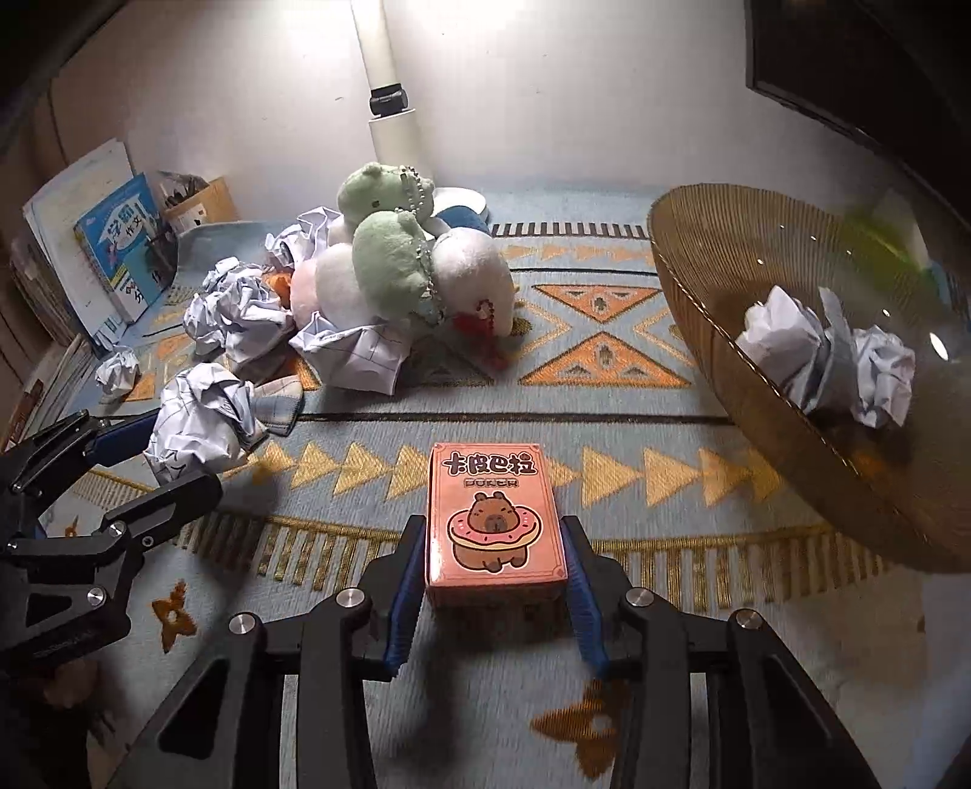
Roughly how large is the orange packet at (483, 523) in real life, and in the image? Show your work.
Physical size ≈ 3.8 cm
Edges: (428, 523), (558, 523)
Size in the image = 558 - 428 = 130 px
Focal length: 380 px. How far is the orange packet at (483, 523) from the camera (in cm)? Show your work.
Distance from the camera = focal length * physical size / size in the image = 380 * 3.8 / 130 = 11.1 cm
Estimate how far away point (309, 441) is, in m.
0.17
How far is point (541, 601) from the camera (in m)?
0.11
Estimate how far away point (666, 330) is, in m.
0.19
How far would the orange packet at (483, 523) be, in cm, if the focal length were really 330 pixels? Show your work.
Distance from the camera = focal length * physical size / size in the image = 330 * 3.8 / 130 = 9.6 cm
